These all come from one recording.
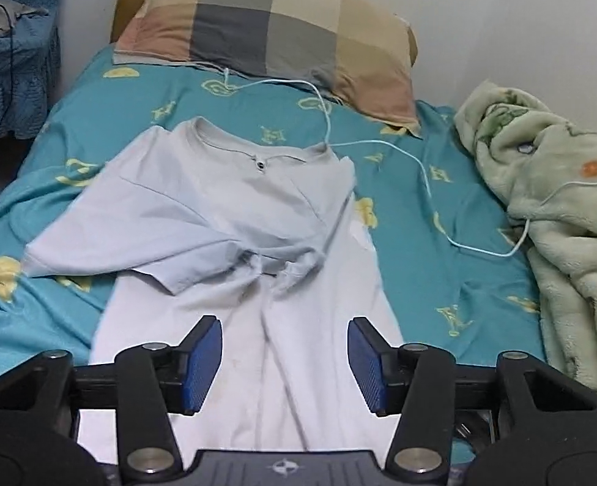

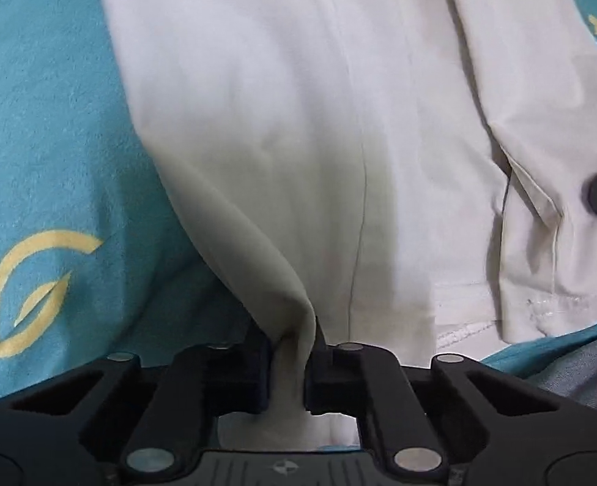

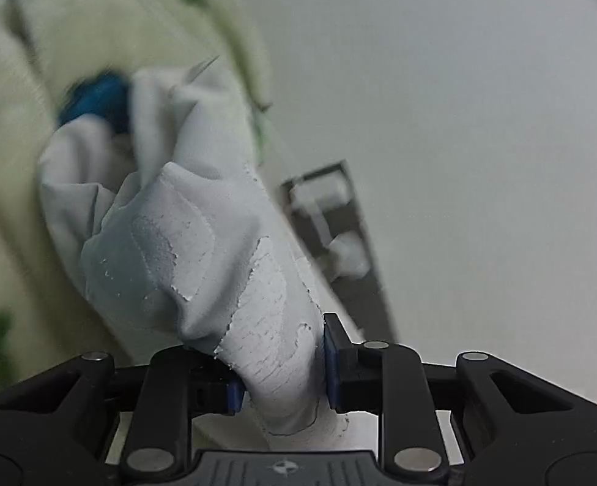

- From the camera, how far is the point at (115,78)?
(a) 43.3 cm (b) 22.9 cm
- b
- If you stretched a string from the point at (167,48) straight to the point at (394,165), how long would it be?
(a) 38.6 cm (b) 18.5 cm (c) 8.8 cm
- a
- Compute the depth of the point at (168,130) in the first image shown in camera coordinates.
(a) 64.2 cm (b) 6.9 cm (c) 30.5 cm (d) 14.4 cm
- a
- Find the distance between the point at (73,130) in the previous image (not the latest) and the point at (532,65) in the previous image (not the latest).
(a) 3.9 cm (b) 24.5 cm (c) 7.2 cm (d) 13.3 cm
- b
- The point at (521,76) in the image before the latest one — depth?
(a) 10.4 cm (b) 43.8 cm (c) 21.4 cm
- c
